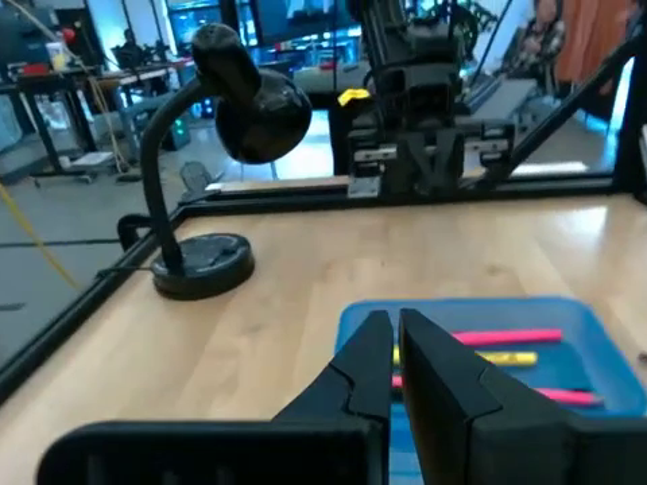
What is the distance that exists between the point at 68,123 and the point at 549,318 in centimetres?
538.2

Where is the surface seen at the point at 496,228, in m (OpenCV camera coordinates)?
(0.242, -0.020, 0.595)

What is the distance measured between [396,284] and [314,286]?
0.316 feet

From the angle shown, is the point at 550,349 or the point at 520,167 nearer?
the point at 550,349

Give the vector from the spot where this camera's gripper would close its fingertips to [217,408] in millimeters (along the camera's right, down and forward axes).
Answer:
(-103, 117, 254)

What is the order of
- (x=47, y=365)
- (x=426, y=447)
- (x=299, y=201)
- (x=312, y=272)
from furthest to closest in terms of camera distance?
(x=299, y=201), (x=312, y=272), (x=47, y=365), (x=426, y=447)

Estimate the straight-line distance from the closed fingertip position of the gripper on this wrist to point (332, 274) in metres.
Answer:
0.430

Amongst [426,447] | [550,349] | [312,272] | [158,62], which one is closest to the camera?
[426,447]

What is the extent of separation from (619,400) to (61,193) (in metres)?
4.612

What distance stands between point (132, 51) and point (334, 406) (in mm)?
5123

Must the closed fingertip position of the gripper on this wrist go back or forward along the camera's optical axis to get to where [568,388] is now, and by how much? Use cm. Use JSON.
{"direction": "forward", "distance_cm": 21.8}

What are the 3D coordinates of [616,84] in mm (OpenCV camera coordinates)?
(423, -228, 603)

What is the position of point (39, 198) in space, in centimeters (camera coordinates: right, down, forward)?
(-249.3, -38.4, 397.4)

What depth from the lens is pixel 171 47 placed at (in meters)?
4.781

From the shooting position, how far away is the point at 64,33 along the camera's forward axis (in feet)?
13.279

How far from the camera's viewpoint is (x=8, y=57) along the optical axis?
168.38 inches

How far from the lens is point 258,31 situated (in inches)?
43.37

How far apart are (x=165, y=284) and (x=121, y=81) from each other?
4340 mm

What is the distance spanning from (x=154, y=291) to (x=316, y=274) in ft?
0.655

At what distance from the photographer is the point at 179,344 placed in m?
0.449

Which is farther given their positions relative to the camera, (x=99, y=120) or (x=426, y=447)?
(x=99, y=120)

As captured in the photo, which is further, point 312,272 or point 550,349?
point 312,272

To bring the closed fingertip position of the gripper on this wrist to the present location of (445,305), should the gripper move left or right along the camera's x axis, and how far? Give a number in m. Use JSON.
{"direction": "right", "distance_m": 0.095}

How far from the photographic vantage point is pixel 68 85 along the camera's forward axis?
3.928 meters

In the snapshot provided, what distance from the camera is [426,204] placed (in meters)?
0.698

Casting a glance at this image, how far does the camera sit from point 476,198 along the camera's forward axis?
0.686 metres

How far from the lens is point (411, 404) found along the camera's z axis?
3.54 inches
